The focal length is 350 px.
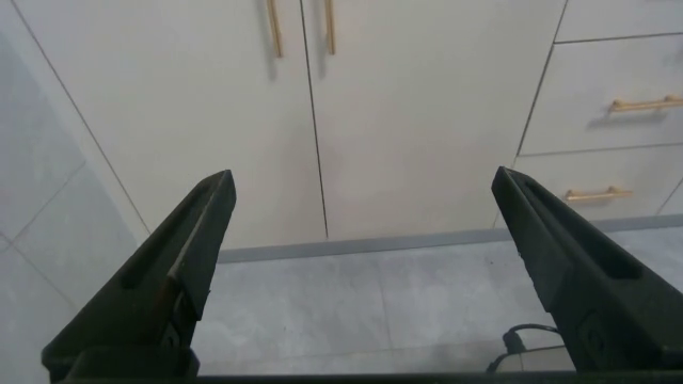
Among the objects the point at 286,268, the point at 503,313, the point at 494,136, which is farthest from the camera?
the point at 286,268

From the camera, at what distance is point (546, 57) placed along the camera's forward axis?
0.591 meters

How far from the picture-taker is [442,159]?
0.718 metres

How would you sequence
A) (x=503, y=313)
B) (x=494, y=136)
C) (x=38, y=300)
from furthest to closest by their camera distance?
(x=503, y=313) → (x=494, y=136) → (x=38, y=300)

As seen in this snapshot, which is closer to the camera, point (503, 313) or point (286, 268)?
point (503, 313)

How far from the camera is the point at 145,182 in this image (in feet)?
2.301

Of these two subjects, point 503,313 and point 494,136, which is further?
point 503,313

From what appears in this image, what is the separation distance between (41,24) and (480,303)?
0.972 m

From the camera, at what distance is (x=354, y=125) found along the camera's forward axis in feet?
2.137

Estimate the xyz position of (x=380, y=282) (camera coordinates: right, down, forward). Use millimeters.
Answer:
(105, 214, 883)

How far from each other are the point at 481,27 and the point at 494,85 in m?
0.110

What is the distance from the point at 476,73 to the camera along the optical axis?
602 mm

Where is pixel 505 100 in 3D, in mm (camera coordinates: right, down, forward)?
(307, -179, 641)

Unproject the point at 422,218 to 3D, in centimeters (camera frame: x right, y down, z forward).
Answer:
(19.6, 4.9, 82.4)

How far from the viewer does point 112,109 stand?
1.962 ft

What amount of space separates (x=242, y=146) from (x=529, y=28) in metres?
0.533

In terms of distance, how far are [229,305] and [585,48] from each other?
2.959 feet

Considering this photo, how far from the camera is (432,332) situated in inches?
30.48

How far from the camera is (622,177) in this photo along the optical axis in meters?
0.786

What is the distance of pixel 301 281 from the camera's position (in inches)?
35.36

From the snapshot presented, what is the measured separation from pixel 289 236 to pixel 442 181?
37.0cm

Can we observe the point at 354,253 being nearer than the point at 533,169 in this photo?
No

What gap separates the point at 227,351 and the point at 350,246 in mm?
386
